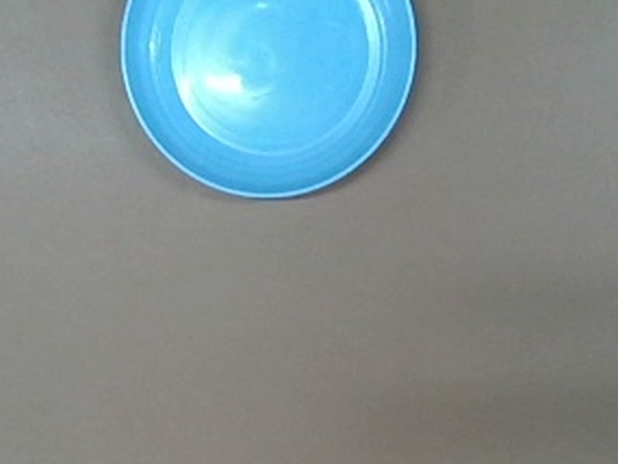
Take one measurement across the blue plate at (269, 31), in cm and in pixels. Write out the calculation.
Real span: about 19.9 cm
Edges: (122, 45), (415, 45)
Span in pixels = 415 - 122 = 293 px
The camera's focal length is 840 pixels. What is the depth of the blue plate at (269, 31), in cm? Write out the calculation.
Depth = focal length * real span / span in pixels = 840 * 19.9 / 293 = 57.1 cm
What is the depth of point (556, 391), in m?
0.616
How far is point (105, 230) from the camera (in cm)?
61.5
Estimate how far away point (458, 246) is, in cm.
60.4
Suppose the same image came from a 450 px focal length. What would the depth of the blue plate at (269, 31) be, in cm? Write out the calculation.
Depth = focal length * real span / span in pixels = 450 * 19.9 / 293 = 30.6 cm
